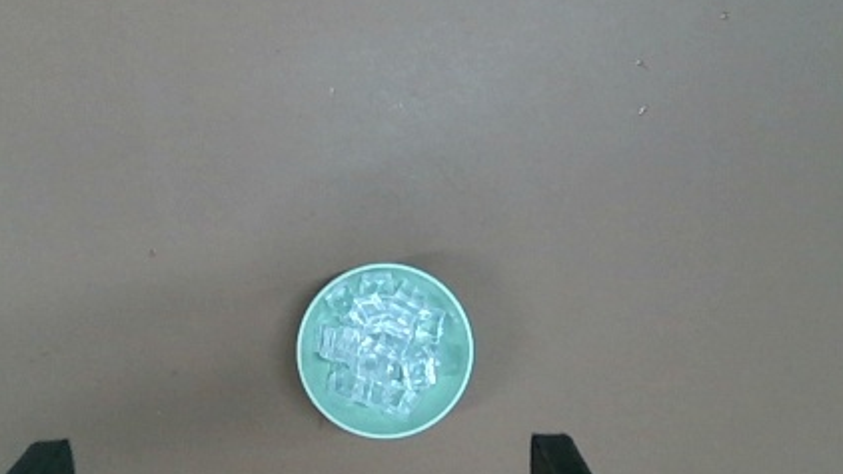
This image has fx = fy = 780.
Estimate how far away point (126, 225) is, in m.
0.636
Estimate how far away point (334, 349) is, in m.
0.596
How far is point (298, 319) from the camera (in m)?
0.640
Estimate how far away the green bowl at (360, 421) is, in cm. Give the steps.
Actual size ≈ 13.5 cm
Edge pixels: (296, 352), (472, 352)
Size in pixels = 472 − 296 = 176 px
Distance = focal length × actual size / size in pixels = 780 × 13.5 / 176 = 59.8 cm
